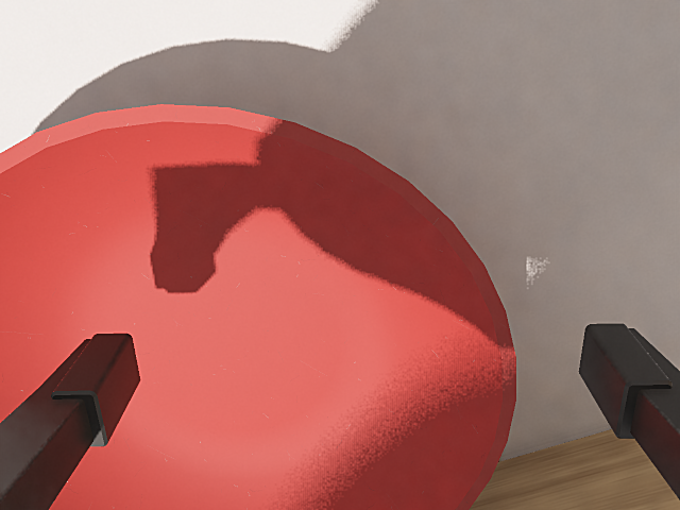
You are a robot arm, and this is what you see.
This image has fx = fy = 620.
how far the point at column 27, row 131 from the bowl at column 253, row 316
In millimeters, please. Just about 67 mm.
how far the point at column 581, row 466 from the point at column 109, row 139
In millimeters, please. Just about 144 mm.
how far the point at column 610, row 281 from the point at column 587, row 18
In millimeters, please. Just about 64 mm.
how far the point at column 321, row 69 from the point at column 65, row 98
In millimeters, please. Just about 57 mm.
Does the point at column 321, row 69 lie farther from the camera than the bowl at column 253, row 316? No.
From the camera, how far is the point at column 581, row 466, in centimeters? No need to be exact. Close to 17 cm.
